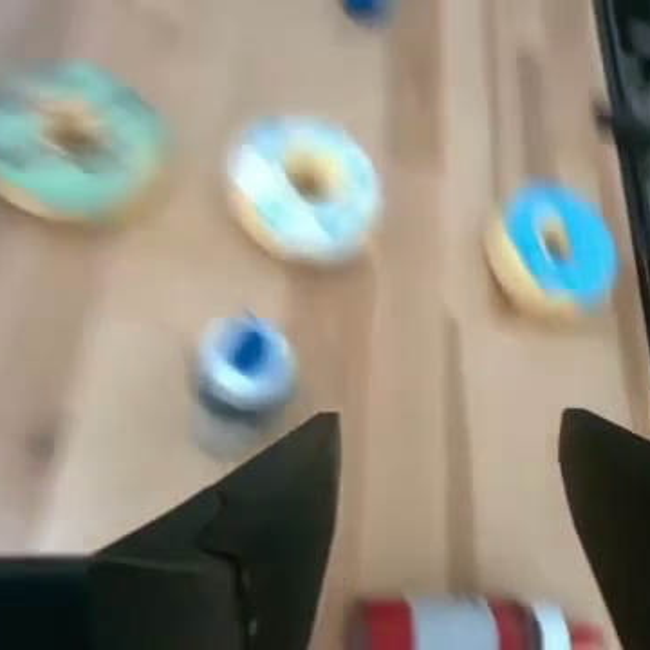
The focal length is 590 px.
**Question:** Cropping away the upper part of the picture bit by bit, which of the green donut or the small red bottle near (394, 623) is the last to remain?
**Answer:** the small red bottle

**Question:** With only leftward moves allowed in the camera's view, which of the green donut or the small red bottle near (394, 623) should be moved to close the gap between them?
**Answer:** the small red bottle

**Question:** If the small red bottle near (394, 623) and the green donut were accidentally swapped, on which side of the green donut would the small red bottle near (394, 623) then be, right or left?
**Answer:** left

